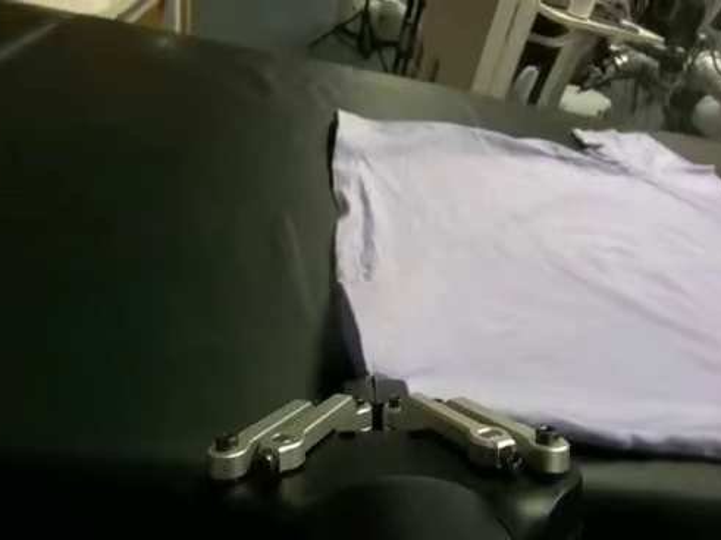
Operator: What distance separates pixel column 313, row 264 from the camera?
Robot: Pixel column 313, row 264 sits about 34.2 centimetres away.
Operator: Looking at this photo, what's the depth of pixel column 102, row 295?
Robot: That's 28.2 centimetres.
Operator: For pixel column 80, row 316 and pixel column 181, row 462, whose distance to the camera is larger?
Robot: Pixel column 80, row 316 is farther.
Operator: How far away does pixel column 182, row 339 sit from the point where this was shot?
Robot: The camera is 27.1 centimetres from pixel column 182, row 339.
Operator: how far away is pixel column 109, row 175 from the camera in this shot
Robot: Somewhere near 36.9 centimetres.
Operator: Distance, pixel column 109, row 175 to pixel column 181, row 462?
Robot: About 24.7 centimetres.
